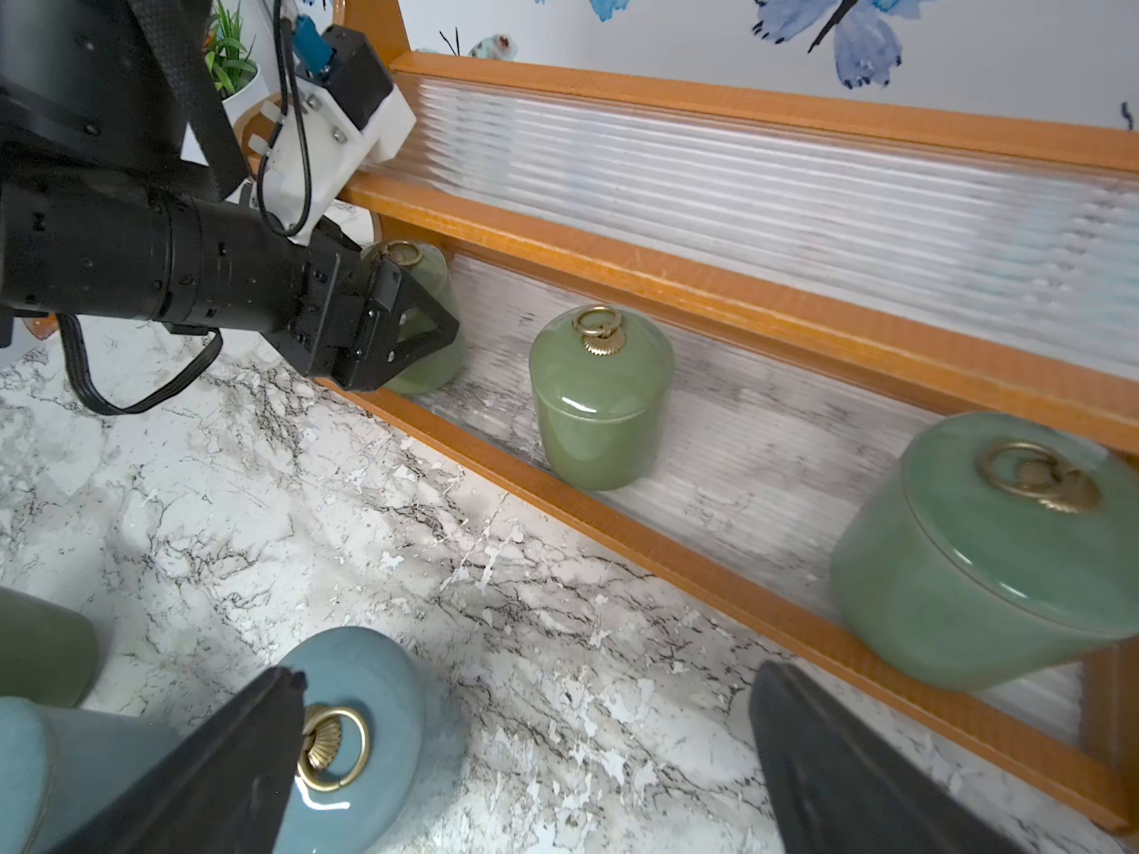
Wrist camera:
Tell me how long the green canister located at x=600, y=351 is, end to end. (in mm) Number only.
=> 95
